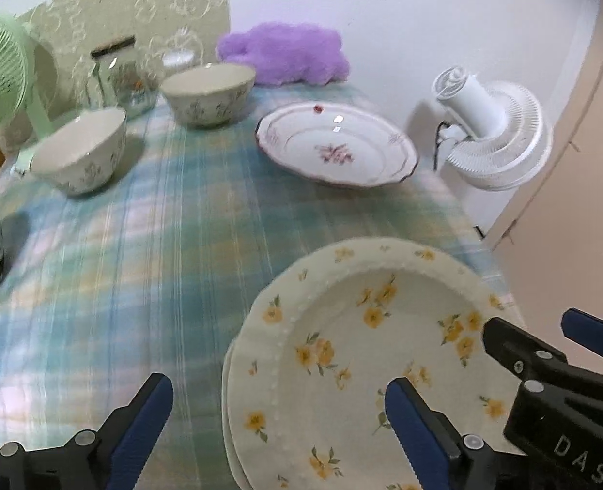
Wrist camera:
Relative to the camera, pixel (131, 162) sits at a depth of 0.321 metres.
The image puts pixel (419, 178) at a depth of 0.331 metres.
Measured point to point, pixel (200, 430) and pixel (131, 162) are 0.317 metres apart.
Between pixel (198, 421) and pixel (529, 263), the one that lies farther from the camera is pixel (529, 263).
